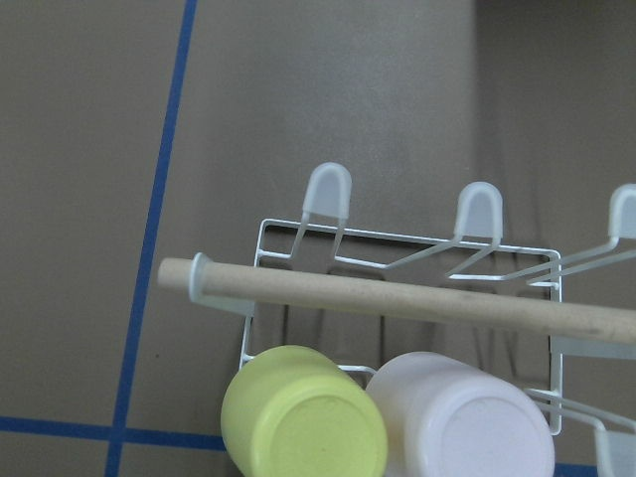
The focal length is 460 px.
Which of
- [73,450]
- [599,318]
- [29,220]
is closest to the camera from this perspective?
[599,318]

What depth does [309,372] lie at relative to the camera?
200mm

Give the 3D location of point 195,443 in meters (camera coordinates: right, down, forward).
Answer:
(-0.089, 0.148, 0.329)

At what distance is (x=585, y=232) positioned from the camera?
14.28 inches

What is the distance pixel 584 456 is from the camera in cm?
32.6

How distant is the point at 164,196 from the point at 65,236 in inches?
3.29

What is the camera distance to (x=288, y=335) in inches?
13.59

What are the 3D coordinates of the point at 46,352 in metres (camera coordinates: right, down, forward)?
(-0.205, 0.087, 0.345)

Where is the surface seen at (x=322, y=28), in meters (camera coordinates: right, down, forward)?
(0.003, -0.184, 0.405)

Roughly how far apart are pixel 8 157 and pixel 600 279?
486 mm

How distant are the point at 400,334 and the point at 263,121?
0.205 metres

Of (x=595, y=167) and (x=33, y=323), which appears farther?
(x=595, y=167)

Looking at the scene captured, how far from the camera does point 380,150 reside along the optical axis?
379mm

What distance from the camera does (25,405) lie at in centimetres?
33.6

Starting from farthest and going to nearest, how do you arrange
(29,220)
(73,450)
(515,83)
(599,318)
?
(515,83) → (29,220) → (73,450) → (599,318)

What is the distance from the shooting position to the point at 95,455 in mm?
328

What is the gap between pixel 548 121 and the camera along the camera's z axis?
38.4cm

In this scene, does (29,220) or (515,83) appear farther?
(515,83)

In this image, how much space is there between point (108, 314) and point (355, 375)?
0.192m

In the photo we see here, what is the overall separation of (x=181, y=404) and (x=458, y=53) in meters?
0.364

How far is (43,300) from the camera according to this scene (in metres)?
0.354

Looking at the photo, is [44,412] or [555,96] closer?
[44,412]

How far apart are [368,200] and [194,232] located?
141 mm
